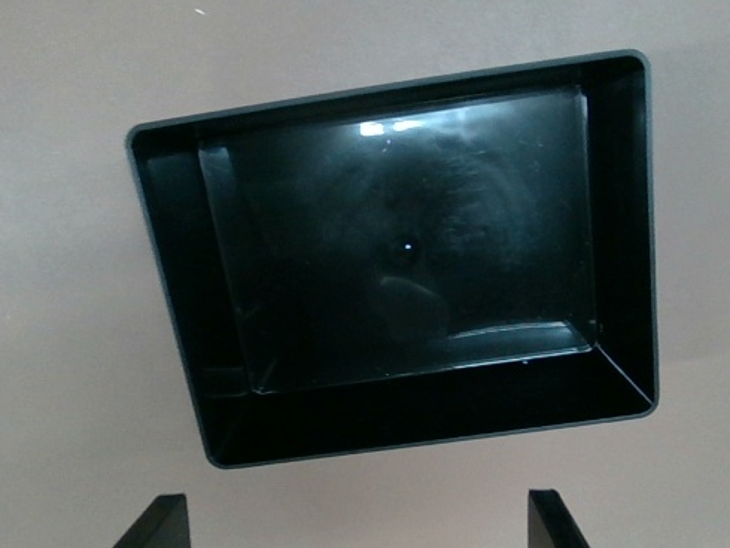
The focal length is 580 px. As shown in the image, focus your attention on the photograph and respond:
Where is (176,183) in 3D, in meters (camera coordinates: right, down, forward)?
(-0.137, -0.065, 0.430)

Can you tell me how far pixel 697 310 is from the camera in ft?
1.539

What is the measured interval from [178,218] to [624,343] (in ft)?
1.137

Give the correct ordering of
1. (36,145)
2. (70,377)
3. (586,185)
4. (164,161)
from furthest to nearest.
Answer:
(70,377) → (36,145) → (586,185) → (164,161)

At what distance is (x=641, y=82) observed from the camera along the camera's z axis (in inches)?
13.52

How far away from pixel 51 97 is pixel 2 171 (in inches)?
3.01

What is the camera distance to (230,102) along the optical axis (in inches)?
18.10

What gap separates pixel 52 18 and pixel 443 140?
12.25 inches

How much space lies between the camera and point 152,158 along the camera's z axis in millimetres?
398

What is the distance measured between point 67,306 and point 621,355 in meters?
0.466

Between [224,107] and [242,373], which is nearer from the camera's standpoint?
[224,107]

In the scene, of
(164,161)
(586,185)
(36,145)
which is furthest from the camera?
(36,145)

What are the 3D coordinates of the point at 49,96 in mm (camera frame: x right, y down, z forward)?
(-247, -140, 469)

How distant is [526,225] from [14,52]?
1.387 feet

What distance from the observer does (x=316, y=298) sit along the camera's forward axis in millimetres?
493

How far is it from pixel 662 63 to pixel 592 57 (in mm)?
130

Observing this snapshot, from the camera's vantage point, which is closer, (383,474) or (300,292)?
(300,292)

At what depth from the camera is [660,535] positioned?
52.1 cm

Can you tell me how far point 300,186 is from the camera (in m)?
0.469

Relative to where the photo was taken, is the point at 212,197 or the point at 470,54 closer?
the point at 470,54

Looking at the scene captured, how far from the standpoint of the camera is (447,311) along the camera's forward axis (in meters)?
0.487

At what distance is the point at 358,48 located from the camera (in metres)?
0.442

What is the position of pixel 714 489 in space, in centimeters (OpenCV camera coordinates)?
(32.3, 19.9, 50.6)
